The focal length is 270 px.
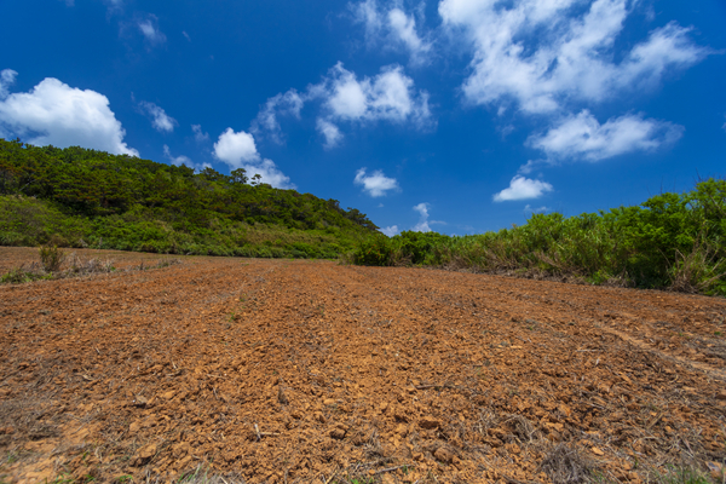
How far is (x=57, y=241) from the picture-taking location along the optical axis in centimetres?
1391

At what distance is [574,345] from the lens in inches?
88.2

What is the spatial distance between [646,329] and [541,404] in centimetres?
207

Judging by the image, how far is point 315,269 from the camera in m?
10.1

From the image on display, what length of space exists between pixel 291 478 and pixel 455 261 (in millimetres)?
11281

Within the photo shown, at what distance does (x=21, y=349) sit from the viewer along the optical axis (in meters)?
2.10

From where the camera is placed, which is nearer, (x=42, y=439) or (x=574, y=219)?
(x=42, y=439)

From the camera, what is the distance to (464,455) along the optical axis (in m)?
1.20

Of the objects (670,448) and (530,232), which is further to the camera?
(530,232)

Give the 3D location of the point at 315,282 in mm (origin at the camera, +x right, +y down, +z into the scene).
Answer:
(-1063, 902, 6102)

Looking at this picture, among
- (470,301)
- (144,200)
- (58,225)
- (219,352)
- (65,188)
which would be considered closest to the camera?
(219,352)

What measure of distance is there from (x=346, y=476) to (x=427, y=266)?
40.3 ft

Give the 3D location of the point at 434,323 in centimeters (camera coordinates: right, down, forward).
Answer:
(77, 87, 292)

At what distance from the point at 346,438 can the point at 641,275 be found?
7038 mm

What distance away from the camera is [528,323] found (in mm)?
2871

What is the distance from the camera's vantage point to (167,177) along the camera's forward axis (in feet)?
112

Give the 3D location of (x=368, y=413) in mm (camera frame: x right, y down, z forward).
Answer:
(29, 907, 1452)

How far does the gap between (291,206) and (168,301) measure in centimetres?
4047

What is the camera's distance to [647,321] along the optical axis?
2883 mm

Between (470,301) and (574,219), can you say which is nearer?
(470,301)

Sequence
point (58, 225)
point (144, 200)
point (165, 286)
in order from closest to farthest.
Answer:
1. point (165, 286)
2. point (58, 225)
3. point (144, 200)

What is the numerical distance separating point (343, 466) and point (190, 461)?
0.64m

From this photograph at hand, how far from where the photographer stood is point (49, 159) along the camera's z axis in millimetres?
24844
